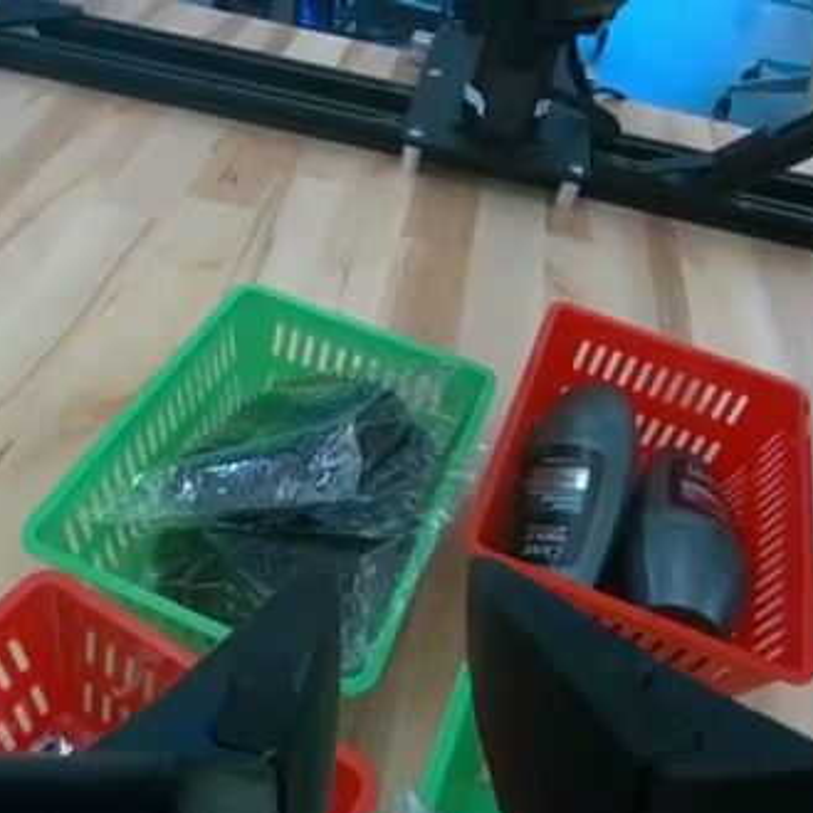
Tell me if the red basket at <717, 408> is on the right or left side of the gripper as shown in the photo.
right
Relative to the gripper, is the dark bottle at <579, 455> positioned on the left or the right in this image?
right
